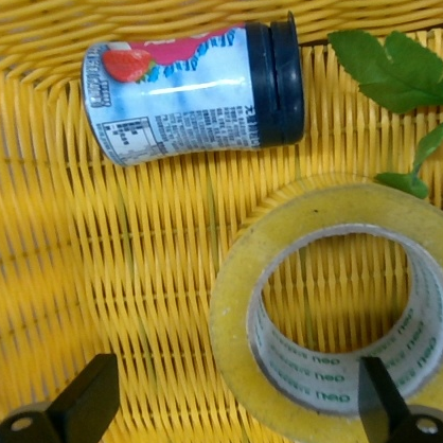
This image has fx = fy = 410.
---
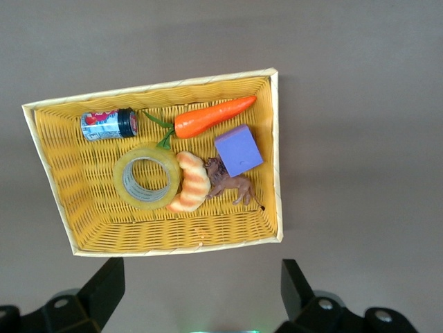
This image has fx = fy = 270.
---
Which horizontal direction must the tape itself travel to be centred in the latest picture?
right

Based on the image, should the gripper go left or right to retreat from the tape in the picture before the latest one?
left

